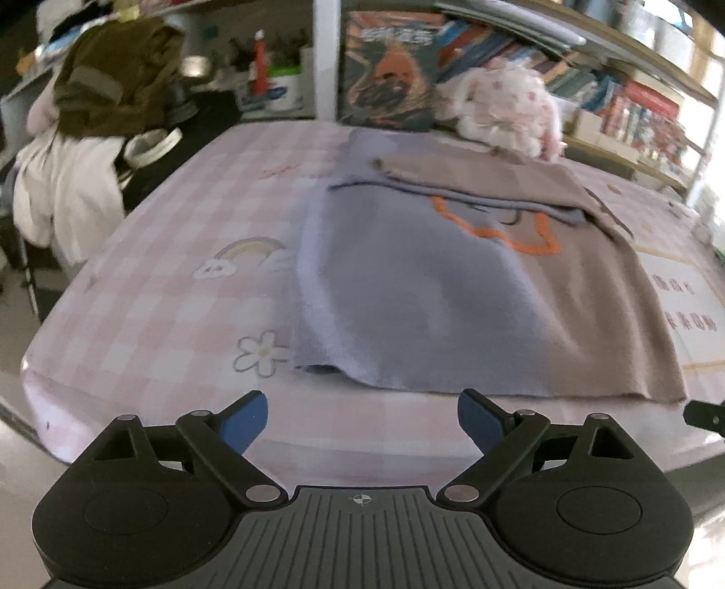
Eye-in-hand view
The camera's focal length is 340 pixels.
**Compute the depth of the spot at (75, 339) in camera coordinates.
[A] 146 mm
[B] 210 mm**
[B] 210 mm

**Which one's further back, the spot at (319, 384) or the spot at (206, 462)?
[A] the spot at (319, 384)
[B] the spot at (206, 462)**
[A] the spot at (319, 384)

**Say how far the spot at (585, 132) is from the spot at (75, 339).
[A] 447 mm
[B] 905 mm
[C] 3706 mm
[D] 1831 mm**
[B] 905 mm

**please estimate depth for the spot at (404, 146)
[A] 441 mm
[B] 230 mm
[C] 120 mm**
[A] 441 mm

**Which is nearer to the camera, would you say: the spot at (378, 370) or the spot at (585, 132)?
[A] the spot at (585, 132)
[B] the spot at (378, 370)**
[B] the spot at (378, 370)

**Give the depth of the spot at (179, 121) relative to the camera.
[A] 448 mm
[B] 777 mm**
[A] 448 mm

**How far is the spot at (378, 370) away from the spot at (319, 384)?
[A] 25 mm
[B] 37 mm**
[B] 37 mm

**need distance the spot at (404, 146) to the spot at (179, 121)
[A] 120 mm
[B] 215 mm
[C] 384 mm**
[C] 384 mm

